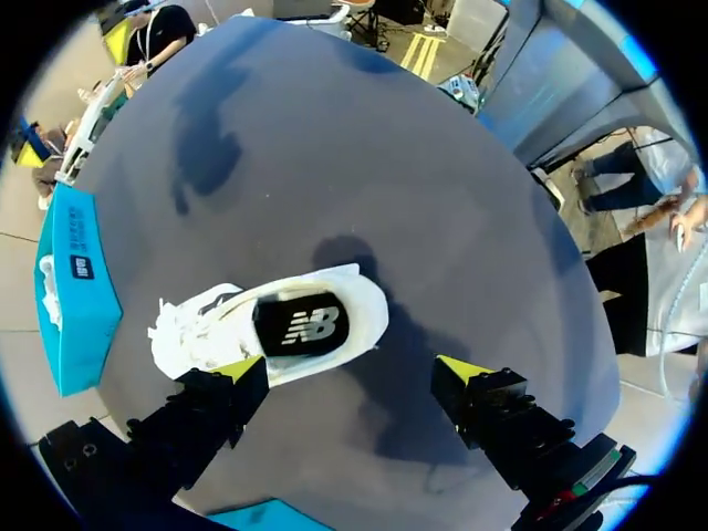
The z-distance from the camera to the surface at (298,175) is 0.26 m.
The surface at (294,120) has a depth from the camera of 0.27 m.
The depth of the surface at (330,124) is 0.27 m.
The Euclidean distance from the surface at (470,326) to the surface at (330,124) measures 0.31 m.
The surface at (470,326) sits 0.25 m from the camera.
